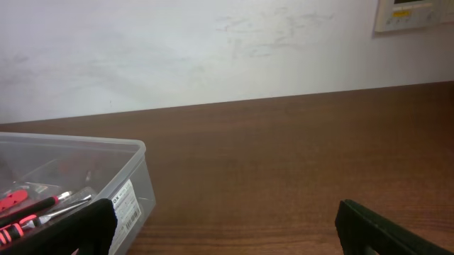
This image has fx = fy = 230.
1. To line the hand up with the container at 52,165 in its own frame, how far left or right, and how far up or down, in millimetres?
You'd move 272 millimetres left and 133 millimetres down.
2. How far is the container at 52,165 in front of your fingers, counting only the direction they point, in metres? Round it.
About 0.23 metres.
